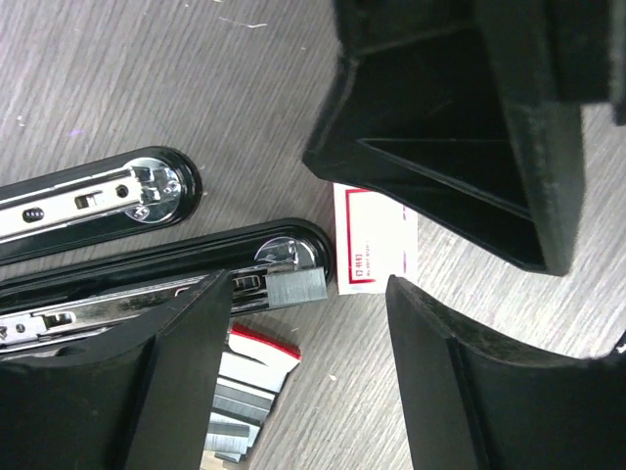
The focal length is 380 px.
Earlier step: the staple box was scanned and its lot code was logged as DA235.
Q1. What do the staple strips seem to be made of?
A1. They seem to be made of metal.

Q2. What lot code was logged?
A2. The logged lot code was DA235.

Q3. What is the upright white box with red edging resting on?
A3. The grey wood-grain surface

Q4. Looking at this photo, what's the depth of the short silvery staple strip @ <296, 286>?
A4. ~16 centimetres

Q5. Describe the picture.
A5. Black gripper fingers hover over a grey wood-grain surface with black staplers, silvery staple strips and red-and-white packaging.

